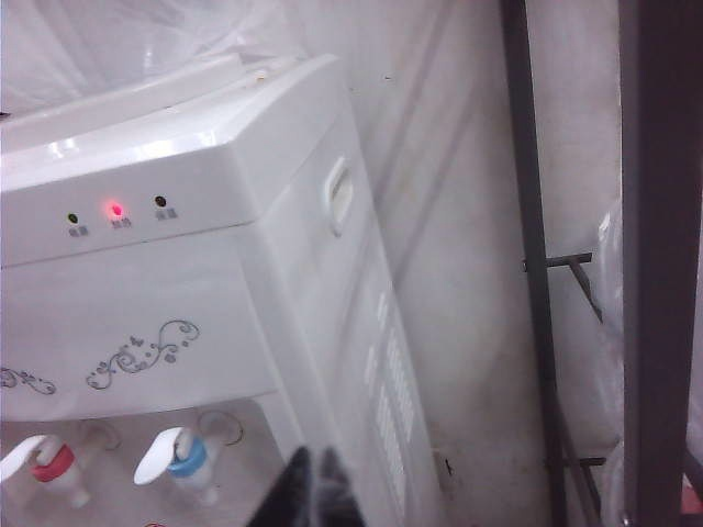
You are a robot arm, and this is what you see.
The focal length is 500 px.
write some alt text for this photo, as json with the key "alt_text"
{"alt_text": "a white water dispenser with red and blue taps and a lit red light, standing by a pale wall next to a dark metal frame"}
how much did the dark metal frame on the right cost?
can't tell from the photo
I want to know how far the dark metal rack seen at 658,275 is from the camera.
22.5 cm
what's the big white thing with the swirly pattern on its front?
it's a water dispenser.
